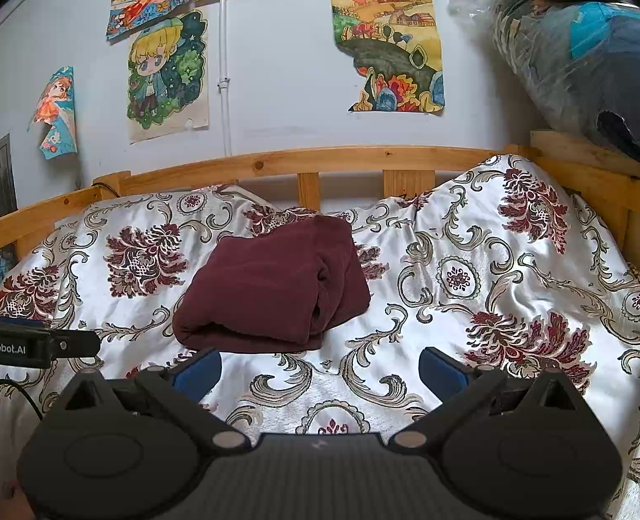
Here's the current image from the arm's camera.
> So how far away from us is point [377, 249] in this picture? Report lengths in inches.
18.2 in.
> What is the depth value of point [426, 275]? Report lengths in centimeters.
42.1 cm.
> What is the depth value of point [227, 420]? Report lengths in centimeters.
23.3 cm.
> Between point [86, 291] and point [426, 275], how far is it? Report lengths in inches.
19.6 in.
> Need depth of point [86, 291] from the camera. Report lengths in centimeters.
36.3 cm.
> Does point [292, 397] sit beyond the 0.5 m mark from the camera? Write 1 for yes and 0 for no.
0
